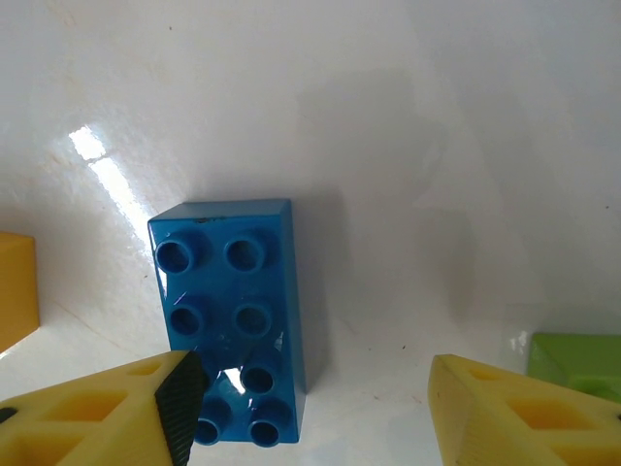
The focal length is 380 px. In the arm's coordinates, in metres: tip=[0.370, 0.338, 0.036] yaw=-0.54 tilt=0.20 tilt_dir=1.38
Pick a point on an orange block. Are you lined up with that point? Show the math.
Orange block: at (17, 262)
Going straight down, the gripper lands at: (318, 329)
Error right in the image: about -0.088 m
Error up in the image: about 0.020 m
Image right, in the arm's axes = (cos(yaw), sin(yaw)) = (cos(-0.54), sin(-0.54)) = (0.858, -0.514)
Image up, in the arm's axes = (-sin(yaw), cos(yaw)) = (0.514, 0.858)
Move = error right * image right + error up * image up = -0.088 * (0.858, -0.514) + 0.020 * (0.514, 0.858) = (-0.065, 0.062) m
Target = tip + move = (0.370, 0.338) + (-0.065, 0.062) = (0.305, 0.400) m
Distance to move = sqrt((-0.065)^2 + 0.062^2) = 0.090 m
Lined up (within 0.02 m)? 0.090 >= 0.02, so no
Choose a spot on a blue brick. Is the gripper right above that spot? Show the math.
Blue brick: at (223, 254)
Going straight down, the gripper lands at: (318, 329)
Error right in the image: about -0.022 m
Error up in the image: about 0.029 m
Image right, in the arm's axes = (cos(yaw), sin(yaw)) = (cos(-0.54), sin(-0.54)) = (0.858, -0.514)
Image up, in the arm's axes = (-sin(yaw), cos(yaw)) = (0.514, 0.858)
Move = error right * image right + error up * image up = -0.022 * (0.858, -0.514) + 0.029 * (0.514, 0.858) = (-0.004, 0.036) m
Target = tip + move = (0.370, 0.338) + (-0.004, 0.036) = (0.366, 0.374) m
Distance to move = sqrt((-0.004)^2 + 0.036^2) = 0.036 m
Lined up (within 0.02 m)? 0.036 >= 0.02, so no
